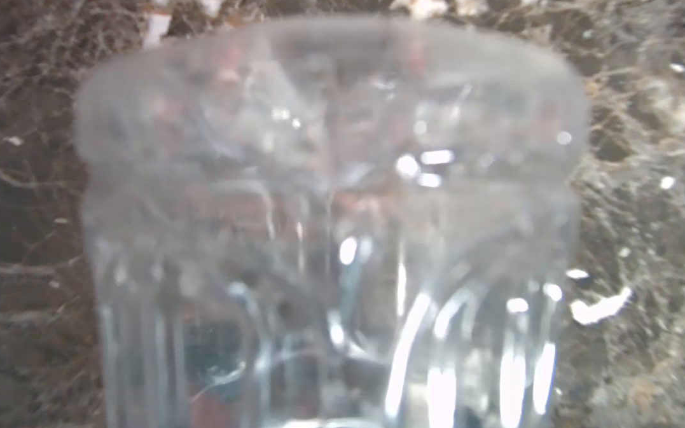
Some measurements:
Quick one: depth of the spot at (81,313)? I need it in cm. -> Looks like 10.2 centimetres.
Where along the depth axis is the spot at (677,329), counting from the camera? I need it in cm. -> Around 14.9 centimetres.
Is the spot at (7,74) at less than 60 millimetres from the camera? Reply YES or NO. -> NO
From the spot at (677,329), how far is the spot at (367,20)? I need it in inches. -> My estimate is 5.3 inches.
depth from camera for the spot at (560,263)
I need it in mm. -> Roughly 136 millimetres from the viewpoint.
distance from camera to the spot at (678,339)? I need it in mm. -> I'd say 150 millimetres.
